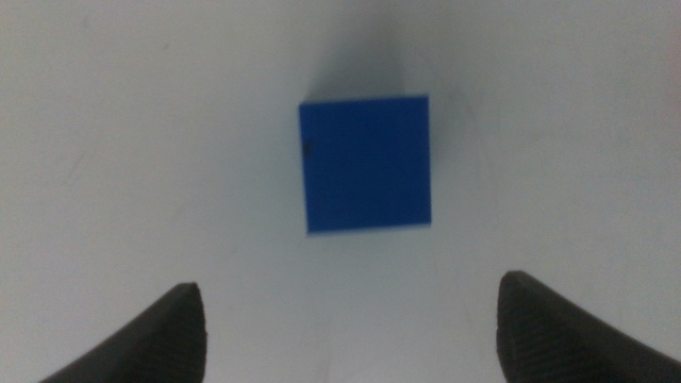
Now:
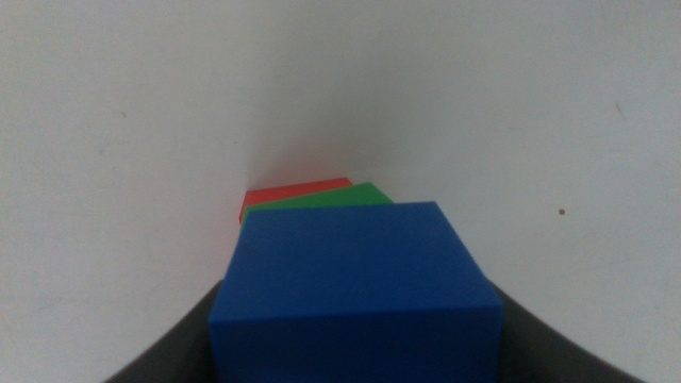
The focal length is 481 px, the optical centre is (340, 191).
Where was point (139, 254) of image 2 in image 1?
[615, 74]
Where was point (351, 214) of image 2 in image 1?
moved
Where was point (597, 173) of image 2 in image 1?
out of view
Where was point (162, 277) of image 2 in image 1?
[631, 99]
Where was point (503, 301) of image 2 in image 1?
on the gripper
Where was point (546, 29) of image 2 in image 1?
out of view
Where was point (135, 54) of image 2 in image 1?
out of view
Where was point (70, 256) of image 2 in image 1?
[552, 75]
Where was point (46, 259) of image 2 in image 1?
[529, 76]
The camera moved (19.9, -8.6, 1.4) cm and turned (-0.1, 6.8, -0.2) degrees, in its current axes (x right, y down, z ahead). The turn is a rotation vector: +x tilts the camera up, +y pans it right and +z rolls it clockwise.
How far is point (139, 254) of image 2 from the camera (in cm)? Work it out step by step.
Same point in image 1: (615, 74)
Lens distortion: small
Without the rotation = (615, 74) rotated by (0.1, -6.8, 0.2) degrees = (544, 81)
Disparity in x = 544 - 139 = 405 px
Pixels from centre = 544 - 340 = 204 px
Depth = (focal length * move right - pixels from centre * move ahead) / disparity = (481 * 19.9 - 204 * 1.4) / 405 = (9571.9 - 285.6) / 405 = 9286.3 / 405 = 22.9 cm
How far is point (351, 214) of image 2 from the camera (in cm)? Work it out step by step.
Same point in image 1: it moved, so can't triangulate
Depth ≈ 14.7 cm
